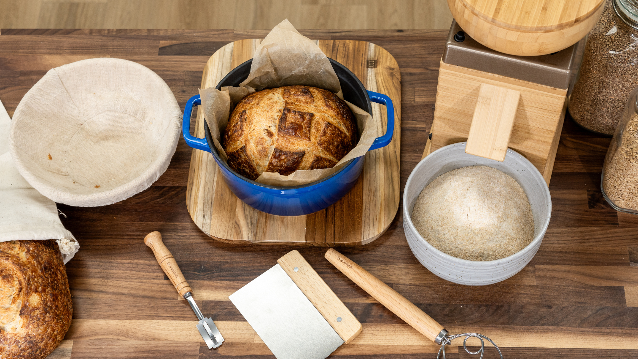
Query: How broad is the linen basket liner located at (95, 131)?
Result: I'd say 25.5 centimeters.
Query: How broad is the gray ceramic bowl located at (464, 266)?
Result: I'd say 19.4 centimeters.
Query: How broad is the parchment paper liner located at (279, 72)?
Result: I'd say 20.3 centimeters.
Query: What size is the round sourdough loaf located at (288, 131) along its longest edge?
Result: Approximately 17.6 centimeters.
